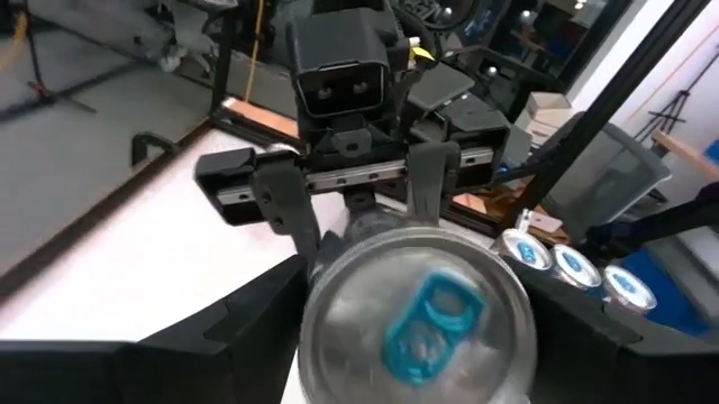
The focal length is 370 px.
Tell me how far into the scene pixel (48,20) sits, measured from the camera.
It's roughly 2.75 m from the lens.
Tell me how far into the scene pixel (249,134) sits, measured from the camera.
It's roughly 0.84 m from the lens.
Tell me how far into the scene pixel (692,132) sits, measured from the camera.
It's roughly 2.89 m from the lens.
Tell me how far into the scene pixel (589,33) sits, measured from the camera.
It's roughly 3.21 m from the lens.
